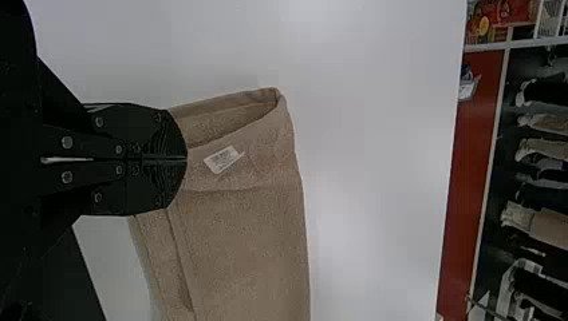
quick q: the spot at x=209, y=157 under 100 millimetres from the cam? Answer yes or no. no
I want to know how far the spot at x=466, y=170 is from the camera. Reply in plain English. Roughly 2554 millimetres.
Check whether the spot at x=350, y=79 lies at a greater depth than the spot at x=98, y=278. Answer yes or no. yes
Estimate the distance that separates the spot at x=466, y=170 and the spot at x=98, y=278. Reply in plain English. Somewhere around 2913 millimetres.
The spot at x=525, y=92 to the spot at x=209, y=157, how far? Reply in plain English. Best guess: 3743 millimetres.
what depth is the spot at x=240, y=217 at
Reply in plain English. Its depth is about 302 millimetres.
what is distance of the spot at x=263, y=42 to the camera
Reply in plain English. The depth is 286 millimetres.
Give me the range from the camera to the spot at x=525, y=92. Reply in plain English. Looks like 2924 millimetres.
